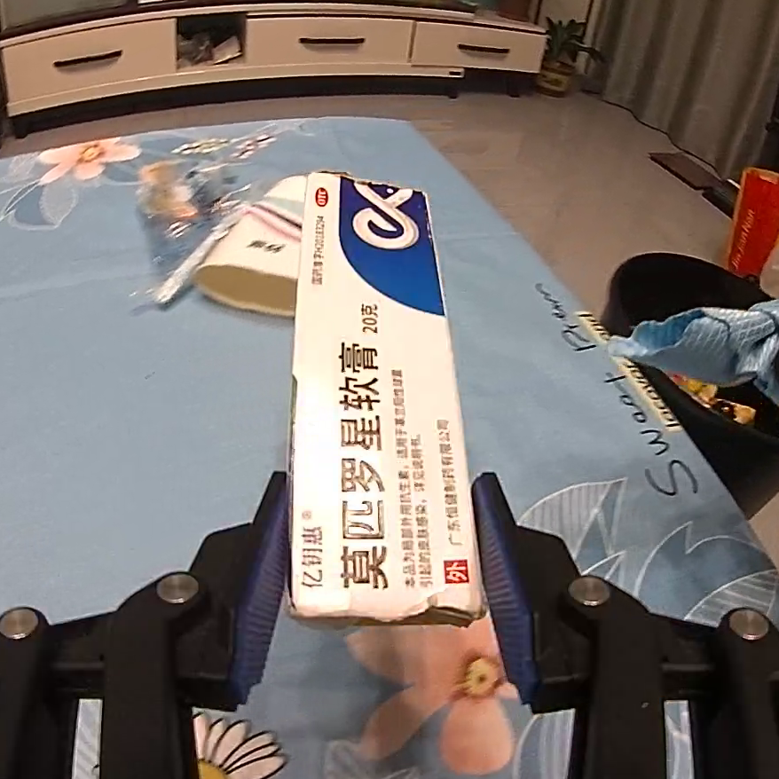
> How wide is the white carton at (x=381, y=508) from the gripper's point of view?
0.039 m.
> what is distance of the white carton at (x=381, y=508) to the camera
0.113 m.
